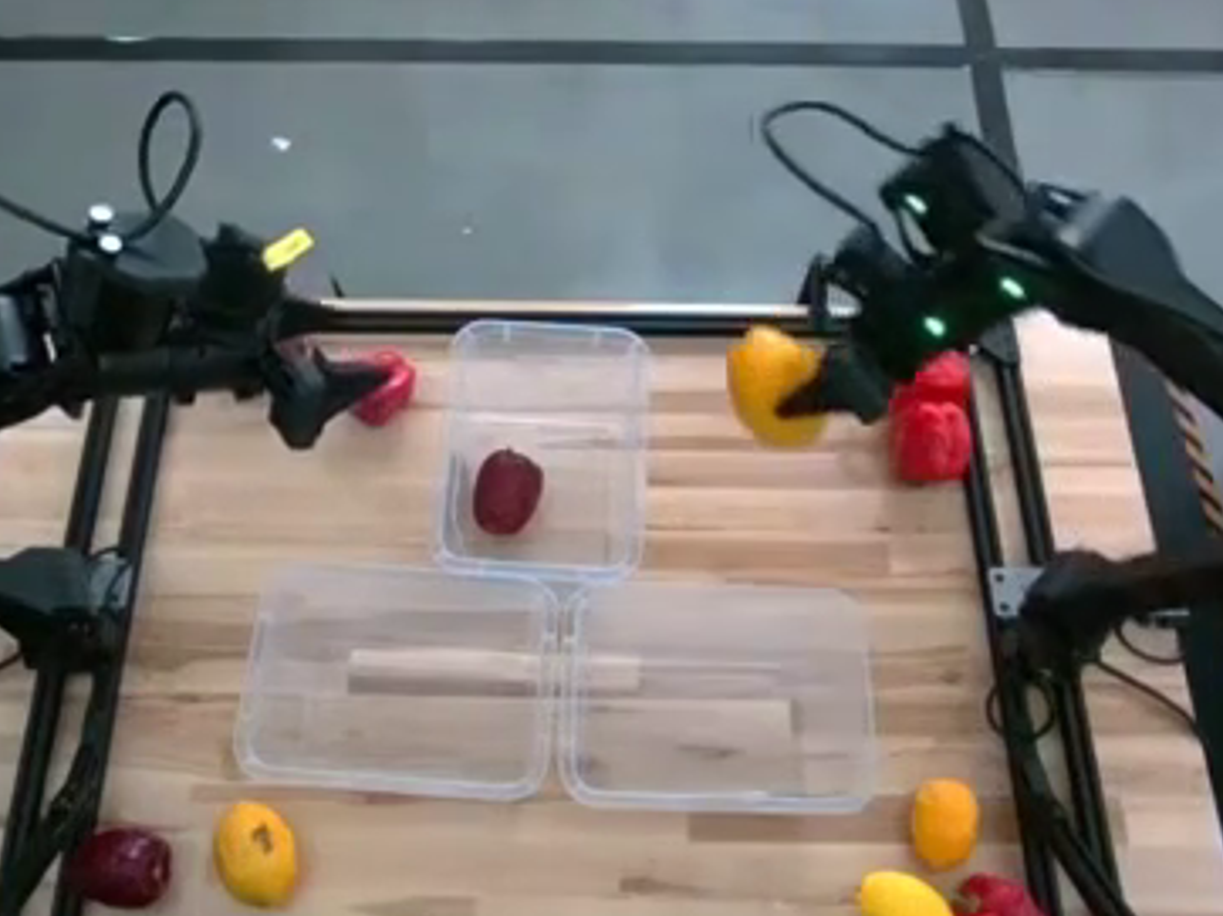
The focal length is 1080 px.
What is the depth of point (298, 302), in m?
0.813
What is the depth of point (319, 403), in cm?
70.4
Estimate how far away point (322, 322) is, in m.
0.833
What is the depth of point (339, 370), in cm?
74.7
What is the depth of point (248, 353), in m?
0.732
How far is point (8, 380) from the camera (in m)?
0.640
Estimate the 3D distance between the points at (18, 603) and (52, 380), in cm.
31.8
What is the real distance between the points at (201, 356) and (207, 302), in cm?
3.7
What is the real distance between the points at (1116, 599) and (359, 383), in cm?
62.1
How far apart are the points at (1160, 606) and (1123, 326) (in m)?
0.287
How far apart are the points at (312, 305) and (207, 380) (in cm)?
12.6
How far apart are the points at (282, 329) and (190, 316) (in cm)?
11.0
